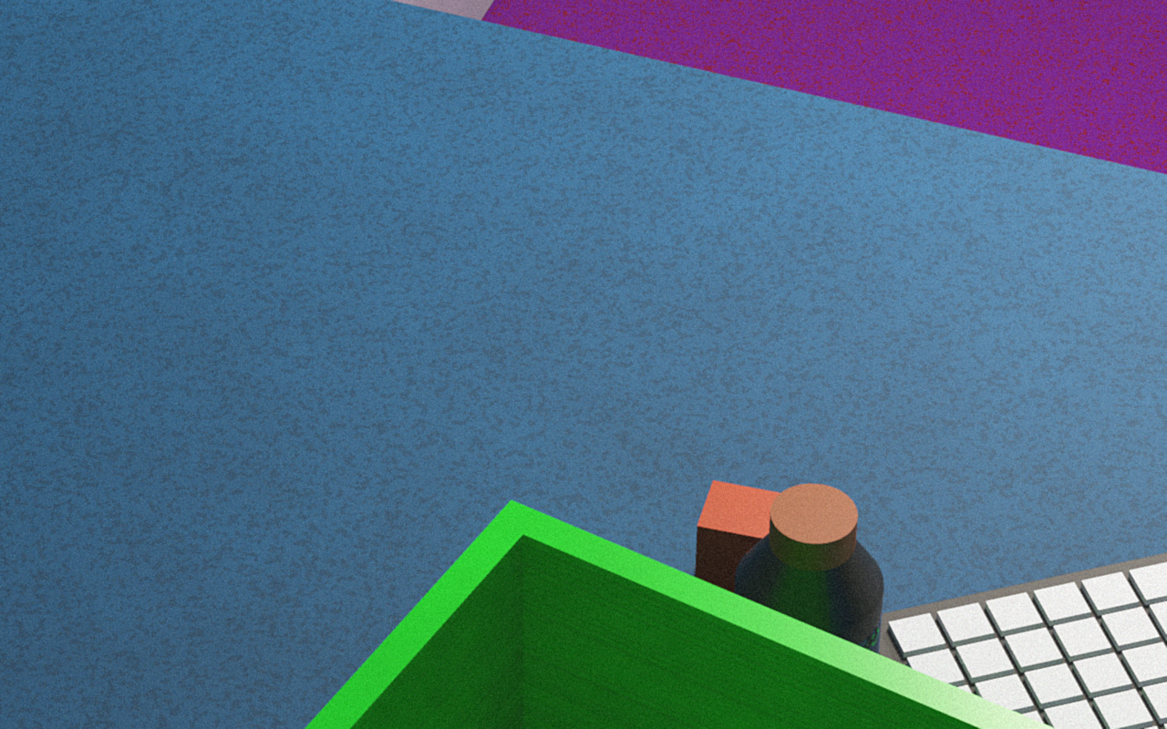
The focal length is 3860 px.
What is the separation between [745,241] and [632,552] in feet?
1.324

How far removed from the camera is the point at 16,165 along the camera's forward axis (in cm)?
163.4

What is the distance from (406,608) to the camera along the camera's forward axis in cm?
143.6

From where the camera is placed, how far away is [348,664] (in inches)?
55.66

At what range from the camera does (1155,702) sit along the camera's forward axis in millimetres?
1380

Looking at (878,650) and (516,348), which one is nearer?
(878,650)

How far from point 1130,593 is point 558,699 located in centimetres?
26.5

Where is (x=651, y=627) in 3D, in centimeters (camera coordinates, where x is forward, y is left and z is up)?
(121.4, -2.1, -8.3)

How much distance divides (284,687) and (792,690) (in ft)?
0.895

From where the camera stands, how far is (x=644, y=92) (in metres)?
1.676

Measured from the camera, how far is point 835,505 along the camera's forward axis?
1.325 m

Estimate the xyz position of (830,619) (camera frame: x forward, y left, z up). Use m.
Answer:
(1.323, -0.085, -0.087)

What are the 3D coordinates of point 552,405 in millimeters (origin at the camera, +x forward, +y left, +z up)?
(1522, 12, -16)

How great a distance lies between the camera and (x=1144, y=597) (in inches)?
55.91

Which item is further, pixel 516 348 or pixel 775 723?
pixel 516 348

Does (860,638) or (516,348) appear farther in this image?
(516,348)

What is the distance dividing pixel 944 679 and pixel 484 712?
215 millimetres

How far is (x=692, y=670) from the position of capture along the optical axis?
1.215 m

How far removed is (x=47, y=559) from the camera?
145.4cm

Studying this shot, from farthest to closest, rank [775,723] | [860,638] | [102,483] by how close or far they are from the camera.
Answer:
[102,483], [860,638], [775,723]

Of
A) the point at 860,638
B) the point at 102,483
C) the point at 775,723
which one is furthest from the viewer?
the point at 102,483

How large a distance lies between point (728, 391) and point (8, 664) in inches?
12.16

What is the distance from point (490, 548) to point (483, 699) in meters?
0.056
